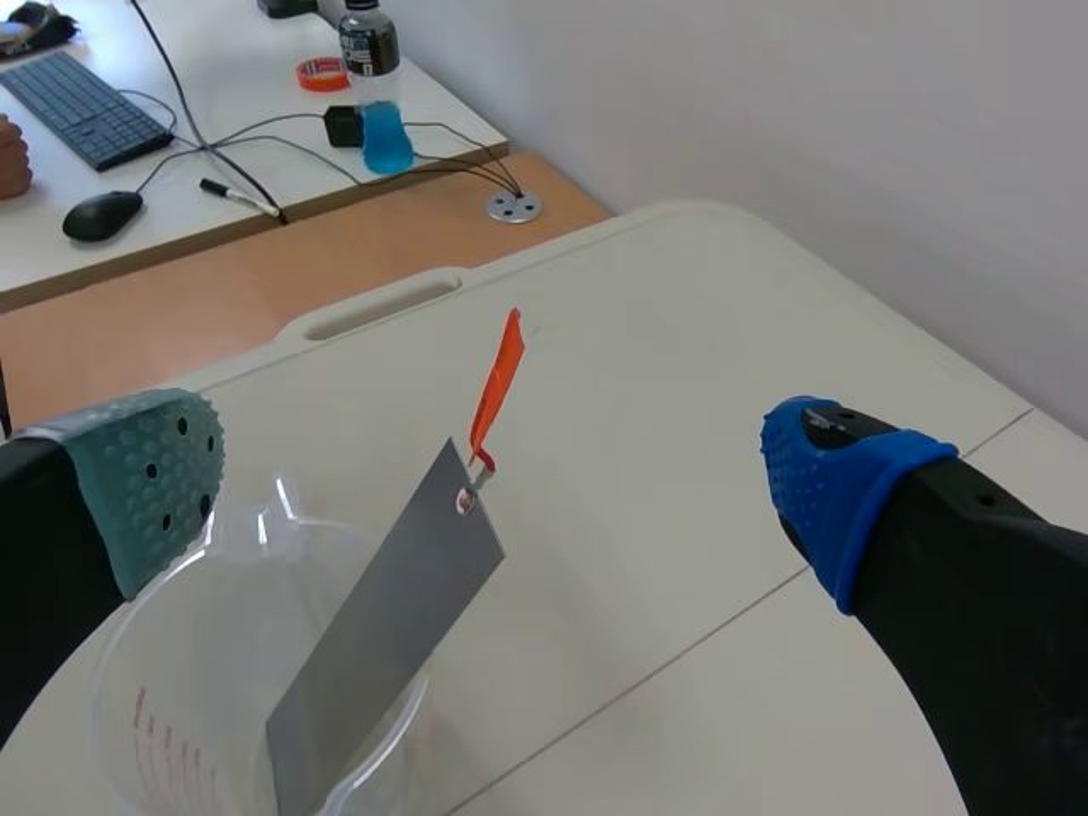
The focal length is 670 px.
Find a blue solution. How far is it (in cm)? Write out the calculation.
Position in the image: (386, 145)
Endpoints: (387, 102), (387, 174)
Size in pixels = 174 − 102 = 72 px
Real size ≈ 9.0 cm
Depth = focal length × real size / size in pixels = 670 × 9.0 / 72 = 83.8 cm
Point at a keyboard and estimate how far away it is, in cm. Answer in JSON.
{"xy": [107, 131], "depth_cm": 93.6}
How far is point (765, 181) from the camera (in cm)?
62.6
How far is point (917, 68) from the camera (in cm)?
46.8
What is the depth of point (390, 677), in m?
0.184
